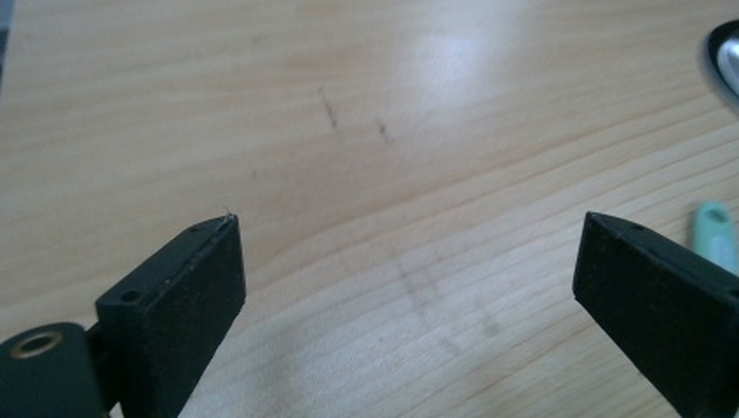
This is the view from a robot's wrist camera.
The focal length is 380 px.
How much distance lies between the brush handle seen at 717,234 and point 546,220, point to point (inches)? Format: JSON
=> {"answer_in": 2.8}
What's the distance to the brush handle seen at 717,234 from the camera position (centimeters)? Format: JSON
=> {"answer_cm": 15.9}
